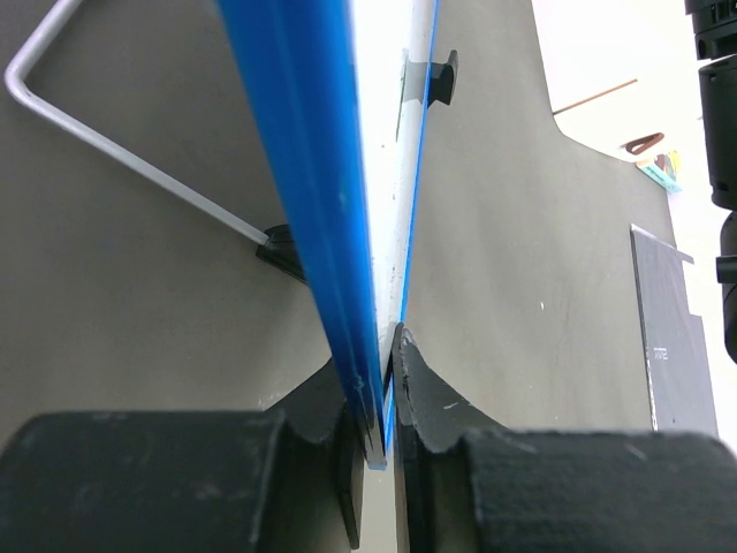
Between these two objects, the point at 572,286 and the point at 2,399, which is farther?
the point at 572,286

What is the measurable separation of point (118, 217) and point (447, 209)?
19.4 centimetres

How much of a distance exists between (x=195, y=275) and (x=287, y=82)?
14.4cm

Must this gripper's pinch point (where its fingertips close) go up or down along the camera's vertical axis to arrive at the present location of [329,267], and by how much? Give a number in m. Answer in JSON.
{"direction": "up", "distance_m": 0.020}

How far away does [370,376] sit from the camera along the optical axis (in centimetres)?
8.1

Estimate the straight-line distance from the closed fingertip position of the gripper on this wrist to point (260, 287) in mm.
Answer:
65

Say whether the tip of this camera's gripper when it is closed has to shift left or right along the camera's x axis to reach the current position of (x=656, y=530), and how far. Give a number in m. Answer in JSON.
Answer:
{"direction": "right", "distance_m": 0.017}

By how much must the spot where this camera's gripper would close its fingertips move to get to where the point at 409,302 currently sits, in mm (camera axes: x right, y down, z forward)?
(19, -5, 104)

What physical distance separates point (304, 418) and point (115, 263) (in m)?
0.111

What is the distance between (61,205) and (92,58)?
0.055m

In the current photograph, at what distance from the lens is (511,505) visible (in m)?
0.030

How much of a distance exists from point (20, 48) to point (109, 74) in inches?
0.98

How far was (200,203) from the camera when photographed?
0.176 meters

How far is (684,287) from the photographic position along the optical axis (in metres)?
0.672

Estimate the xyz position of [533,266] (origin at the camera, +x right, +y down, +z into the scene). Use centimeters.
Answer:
(12.9, -0.9, 36.5)

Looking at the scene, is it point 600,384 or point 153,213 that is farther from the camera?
point 600,384

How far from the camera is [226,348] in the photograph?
176 mm

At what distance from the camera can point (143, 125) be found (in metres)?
0.164

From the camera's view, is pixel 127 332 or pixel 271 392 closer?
pixel 127 332

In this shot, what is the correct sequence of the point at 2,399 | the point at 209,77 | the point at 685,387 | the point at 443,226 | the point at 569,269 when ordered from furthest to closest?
the point at 685,387
the point at 569,269
the point at 443,226
the point at 209,77
the point at 2,399

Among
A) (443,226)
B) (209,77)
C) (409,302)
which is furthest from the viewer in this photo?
(443,226)

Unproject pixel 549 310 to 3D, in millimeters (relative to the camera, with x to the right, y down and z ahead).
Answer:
(147, 28, 375)

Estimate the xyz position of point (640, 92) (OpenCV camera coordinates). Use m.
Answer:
(0.237, -0.164, 0.395)

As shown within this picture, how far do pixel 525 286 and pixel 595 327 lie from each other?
0.139m

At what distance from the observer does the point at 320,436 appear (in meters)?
0.066

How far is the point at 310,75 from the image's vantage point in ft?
0.136

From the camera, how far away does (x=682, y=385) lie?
2.026 feet
